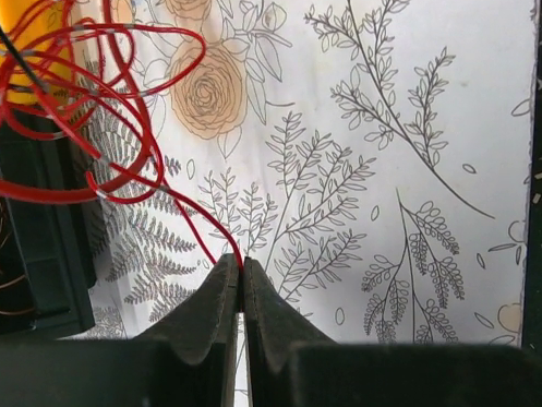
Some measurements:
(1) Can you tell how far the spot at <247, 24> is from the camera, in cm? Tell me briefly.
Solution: The spot at <247, 24> has a depth from the camera of 15.7cm.
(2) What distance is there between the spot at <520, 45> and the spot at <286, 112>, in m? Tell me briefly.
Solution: Taking depth into account, the spot at <520, 45> and the spot at <286, 112> are 0.074m apart.
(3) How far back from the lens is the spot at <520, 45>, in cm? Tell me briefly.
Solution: The spot at <520, 45> sits 11.8cm from the camera.
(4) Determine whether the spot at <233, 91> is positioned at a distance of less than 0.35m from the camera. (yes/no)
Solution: Yes
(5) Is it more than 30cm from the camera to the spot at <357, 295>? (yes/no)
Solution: No
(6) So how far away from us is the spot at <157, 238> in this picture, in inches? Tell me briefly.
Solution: From the lens, the spot at <157, 238> is about 8.5in away.
